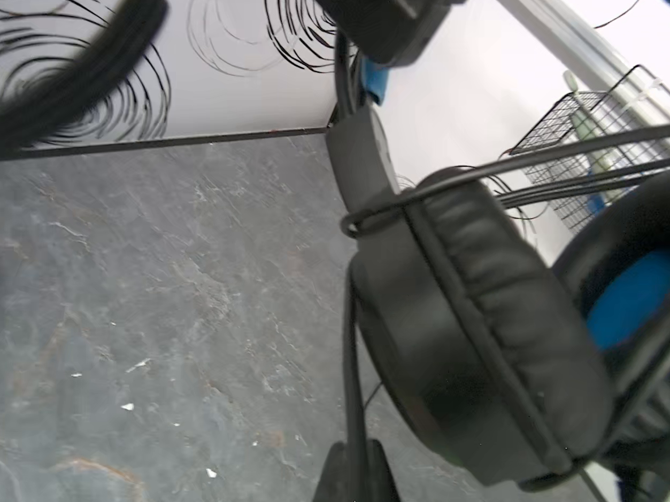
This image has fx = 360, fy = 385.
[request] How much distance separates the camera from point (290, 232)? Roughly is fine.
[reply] roughly 25 inches
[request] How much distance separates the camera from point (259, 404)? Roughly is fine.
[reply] roughly 18 inches
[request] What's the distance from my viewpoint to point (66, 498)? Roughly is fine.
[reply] roughly 14 inches
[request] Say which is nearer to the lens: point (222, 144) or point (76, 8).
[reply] point (76, 8)
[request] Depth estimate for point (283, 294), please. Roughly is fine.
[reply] roughly 22 inches
